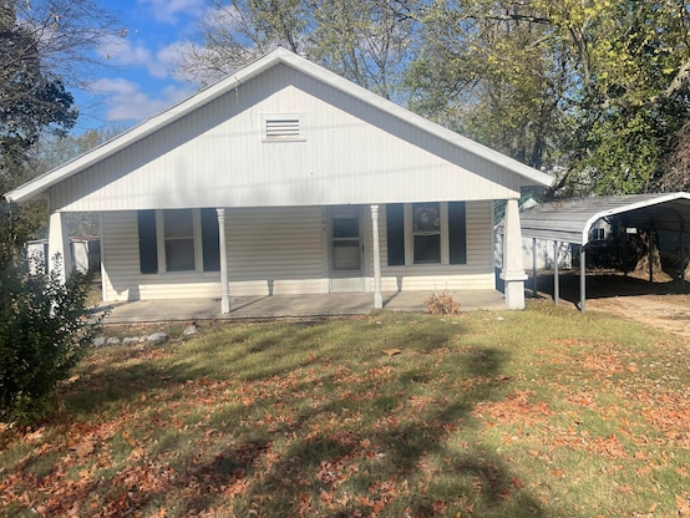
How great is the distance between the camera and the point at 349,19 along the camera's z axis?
74.7ft

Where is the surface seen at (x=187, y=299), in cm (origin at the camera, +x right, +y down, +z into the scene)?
(-373, 95, 1277)

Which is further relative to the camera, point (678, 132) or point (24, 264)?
point (678, 132)

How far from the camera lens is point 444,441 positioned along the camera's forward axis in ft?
15.6

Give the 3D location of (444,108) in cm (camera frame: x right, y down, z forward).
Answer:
(366, -554, 1934)

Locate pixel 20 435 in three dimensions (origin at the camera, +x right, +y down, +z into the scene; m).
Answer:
(-3.05, 1.65, 5.16)

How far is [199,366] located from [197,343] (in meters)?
1.43

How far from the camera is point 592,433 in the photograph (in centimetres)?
483

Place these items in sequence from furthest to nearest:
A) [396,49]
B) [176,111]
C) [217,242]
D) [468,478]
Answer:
[396,49], [217,242], [176,111], [468,478]

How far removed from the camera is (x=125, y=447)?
4.89m

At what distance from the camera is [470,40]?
55.4 feet

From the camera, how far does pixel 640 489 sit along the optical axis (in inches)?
153

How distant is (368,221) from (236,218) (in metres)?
3.16

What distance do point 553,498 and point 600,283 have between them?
44.6 ft

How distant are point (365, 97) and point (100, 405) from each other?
7281mm

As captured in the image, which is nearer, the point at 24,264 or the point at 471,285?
the point at 24,264

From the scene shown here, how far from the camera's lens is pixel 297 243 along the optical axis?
1282 cm

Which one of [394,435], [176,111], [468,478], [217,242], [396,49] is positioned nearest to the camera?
[468,478]

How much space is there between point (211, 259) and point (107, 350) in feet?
14.5

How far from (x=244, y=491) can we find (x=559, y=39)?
1503 cm

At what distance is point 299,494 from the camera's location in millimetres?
3979

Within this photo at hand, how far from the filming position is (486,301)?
11.3 m

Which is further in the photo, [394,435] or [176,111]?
[176,111]
